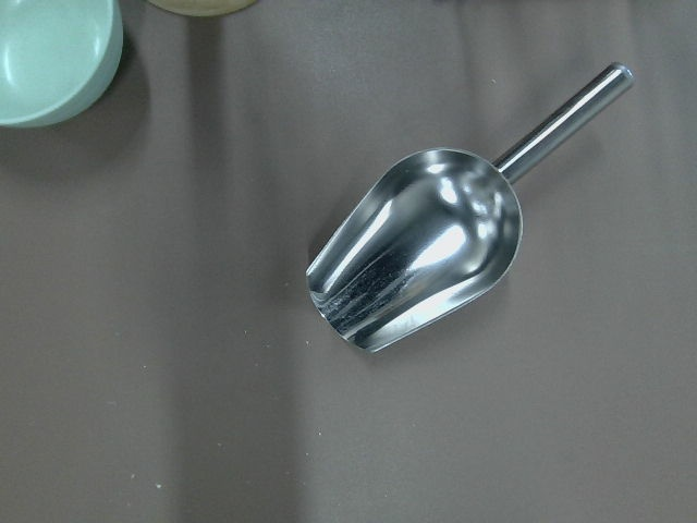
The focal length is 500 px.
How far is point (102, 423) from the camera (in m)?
0.351
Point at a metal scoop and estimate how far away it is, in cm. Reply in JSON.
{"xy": [419, 259], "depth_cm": 33.0}
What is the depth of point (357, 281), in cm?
33.7
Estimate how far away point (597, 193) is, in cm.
34.7
